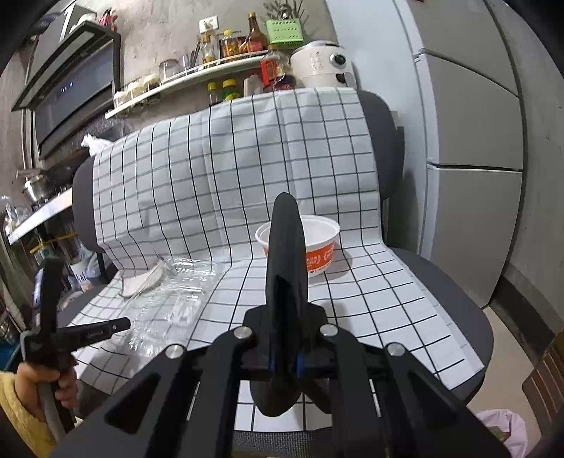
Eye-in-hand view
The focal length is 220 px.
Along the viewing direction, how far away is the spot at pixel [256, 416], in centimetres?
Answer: 15.0 cm
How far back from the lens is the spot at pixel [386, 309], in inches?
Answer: 9.9 in
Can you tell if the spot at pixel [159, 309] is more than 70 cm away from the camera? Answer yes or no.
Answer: No
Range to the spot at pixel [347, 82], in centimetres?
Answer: 52.3 cm
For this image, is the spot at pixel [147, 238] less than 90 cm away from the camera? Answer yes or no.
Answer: Yes
